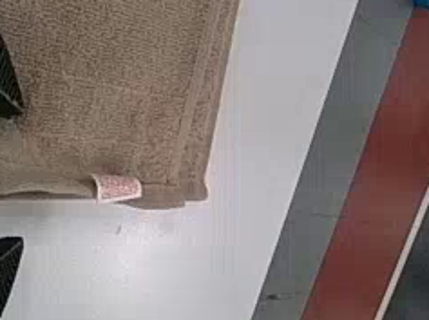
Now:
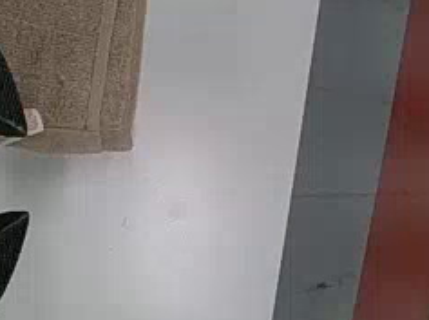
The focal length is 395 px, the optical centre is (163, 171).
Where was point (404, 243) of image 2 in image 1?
[355, 267]
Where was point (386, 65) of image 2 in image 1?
[369, 96]
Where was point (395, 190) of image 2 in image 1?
[356, 216]
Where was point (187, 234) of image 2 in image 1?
[177, 250]
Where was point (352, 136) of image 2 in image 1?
[326, 158]
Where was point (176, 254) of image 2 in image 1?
[163, 269]
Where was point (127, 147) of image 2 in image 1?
moved
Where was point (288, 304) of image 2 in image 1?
hidden
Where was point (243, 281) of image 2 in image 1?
[222, 302]
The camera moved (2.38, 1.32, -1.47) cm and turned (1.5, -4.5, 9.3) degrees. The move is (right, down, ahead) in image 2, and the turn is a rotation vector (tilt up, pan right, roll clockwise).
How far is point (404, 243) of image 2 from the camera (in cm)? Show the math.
Same point in image 1: (355, 267)
Lens distortion: small
Without the rotation = (355, 267) rotated by (-1.5, 4.5, -9.3) degrees = (411, 246)
Disparity in x = 411 - 404 = 7 px, too small to triangulate
Depth ≈ 203.0 cm
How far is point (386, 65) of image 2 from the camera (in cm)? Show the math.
Same point in image 1: (369, 96)
Lens distortion: small
Without the rotation = (369, 96) rotated by (-1.5, 4.5, -9.3) degrees = (394, 68)
Disparity in x = 394 - 386 = 8 px, too small to triangulate
Depth ≈ 168.3 cm
